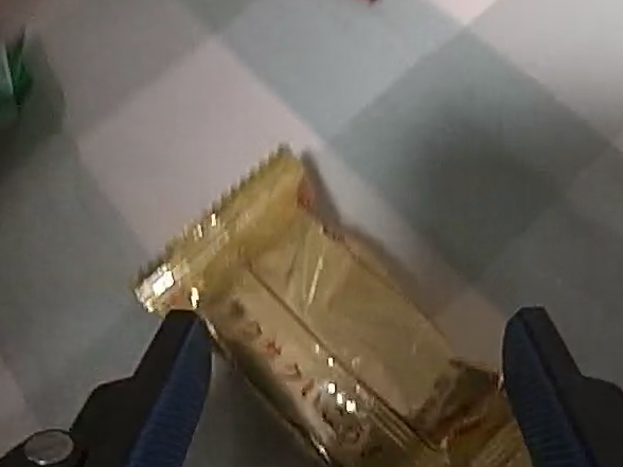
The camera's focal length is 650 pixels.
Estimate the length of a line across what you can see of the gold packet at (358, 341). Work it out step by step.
True span ~ 3.6 cm
Endpoints: (279, 414), (406, 298)
Span in the image = sqrt((406 - 279)**2 + (414 - 298)**2) = 172 px
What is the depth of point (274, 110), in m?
0.179
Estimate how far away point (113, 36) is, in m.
0.202
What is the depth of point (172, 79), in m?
0.190
